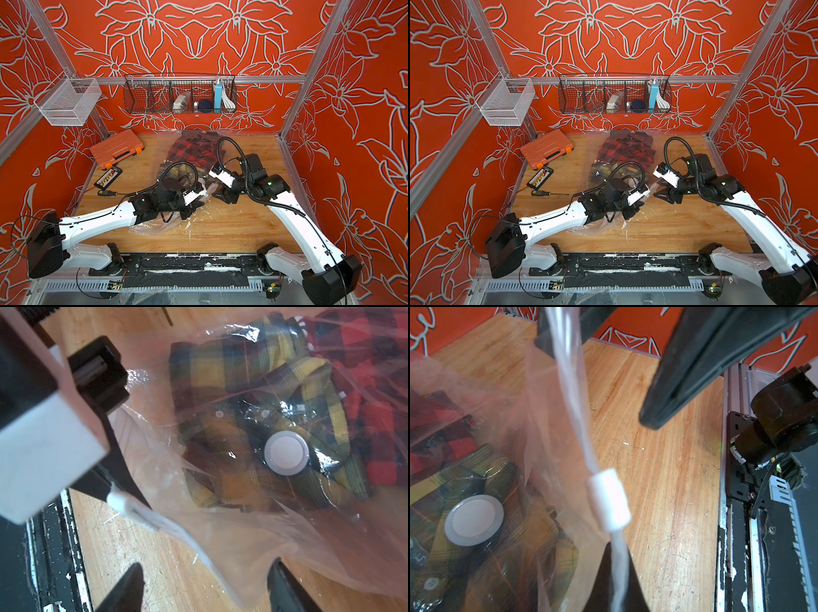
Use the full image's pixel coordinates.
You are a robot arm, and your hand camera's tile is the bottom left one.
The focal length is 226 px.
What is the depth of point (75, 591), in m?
0.31
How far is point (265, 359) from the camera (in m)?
0.37
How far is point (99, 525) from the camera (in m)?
0.34
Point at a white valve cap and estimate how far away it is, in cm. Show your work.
Position in the image: (286, 455)
Edges: (270, 468), (302, 437)
Span in pixels = √((302 − 270)² + (468 − 437)²) = 45 px
Physical span ≈ 6.0 cm
Depth = focal length × physical span / span in pixels = 226 × 6.0 / 45 = 30.1 cm
